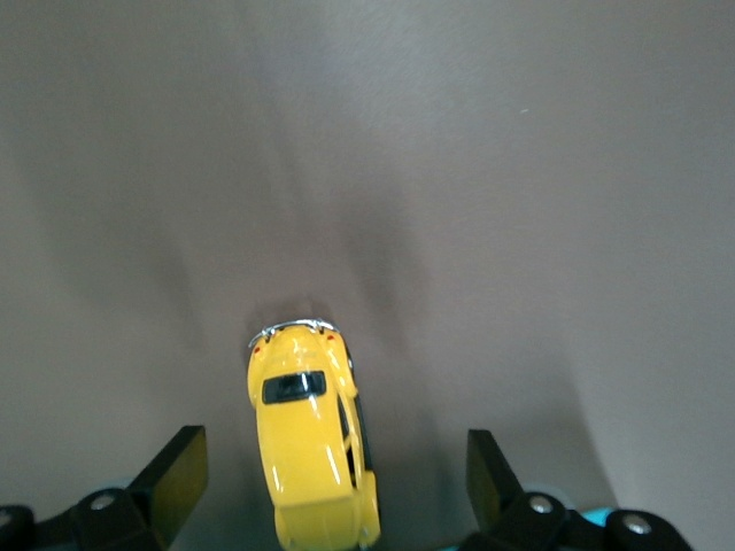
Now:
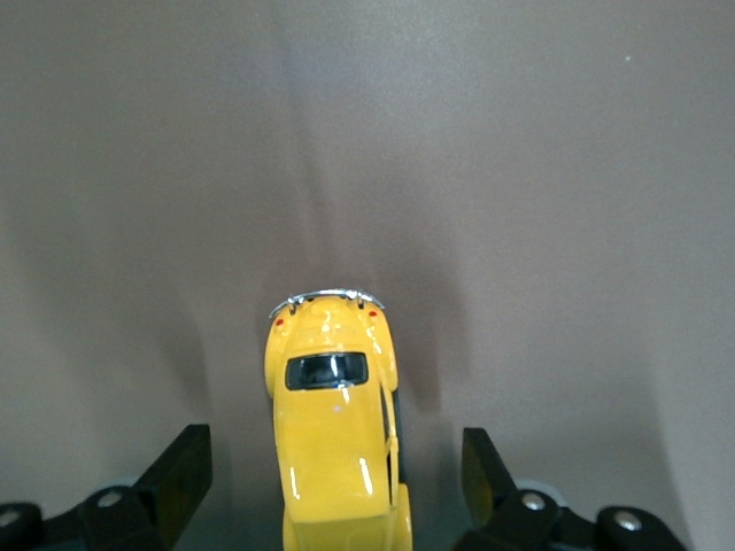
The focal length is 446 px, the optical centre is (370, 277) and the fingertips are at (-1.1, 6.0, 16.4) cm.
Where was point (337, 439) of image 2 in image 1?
[307, 440]
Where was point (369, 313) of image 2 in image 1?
[327, 338]
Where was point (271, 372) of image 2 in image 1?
[252, 390]
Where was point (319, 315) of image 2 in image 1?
[288, 342]
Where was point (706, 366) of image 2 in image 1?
[614, 355]
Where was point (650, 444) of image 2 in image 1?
[575, 424]
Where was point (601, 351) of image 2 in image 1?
[526, 350]
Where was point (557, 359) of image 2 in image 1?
[491, 359]
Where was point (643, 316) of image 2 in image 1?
[558, 318]
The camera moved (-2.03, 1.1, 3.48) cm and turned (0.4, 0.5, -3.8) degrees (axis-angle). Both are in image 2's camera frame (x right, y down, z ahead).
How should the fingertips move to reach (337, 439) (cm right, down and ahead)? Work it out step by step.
Same point in image 1: (307, 440)
Lens distortion: small
With the camera's turn undone = (307, 440) rotated by (-0.4, -0.5, 3.8) degrees = (292, 439)
Shift in x = 292 - 337 = -45 px
Pixels from centre = 292 - 370 = -78 px
Depth = (focal length * move right - pixels from centre * move ahead) / shift = (446 * (-2.03) - (-78) * 3.48) / (-45) = (-905.38 - (-271.44)) / (-45) = -633.94 / (-45) = 14.1 cm
Right of the camera = (x - centre x) * depth / focal length = (337 - 370) * 14.1 / 446 = -1.0 cm
Down from the camera = (y - centre y) * depth / focal length = (439 - 277) * 14.1 / 446 = 5.1 cm
Offset = (right, down, depth) - fingertips = (-1.0, 5.1, 14.1) - (-1.1, 6.0, 16.4) = (0.1, -0.9, -2.3) cm
Between the fingers? maybe
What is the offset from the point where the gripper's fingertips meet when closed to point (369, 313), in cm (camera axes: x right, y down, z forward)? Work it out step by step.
Same point in image 1: (327, 338)
Lens distortion: small
With the camera's turn undone = (327, 338) rotated by (-0.4, -0.5, 3.8) degrees = (319, 338)
Shift in x = 319 - 369 = -50 px
Pixels from centre = 319 - 370 = -51 px
Depth = (focal length * move right - pixels from centre * move ahead) / shift = (446 * (-2.03) - (-51) * 3.48) / (-50) = (-905.38 - (-177.48)) / (-50) = -727.9 / (-50) = 14.6 cm
Right of the camera = (x - centre x) * depth / focal length = (369 - 370) * 14.6 / 446 = 0.0 cm
Down from the camera = (y - centre y) * depth / focal length = (313 - 277) * 14.6 / 446 = 1.2 cm
Offset = (right, down, depth) - fingertips = (0.0, 1.2, 14.6) - (-1.1, 6.0, 16.4) = (1.1, -4.8, -1.8) cm
Between the fingers? no
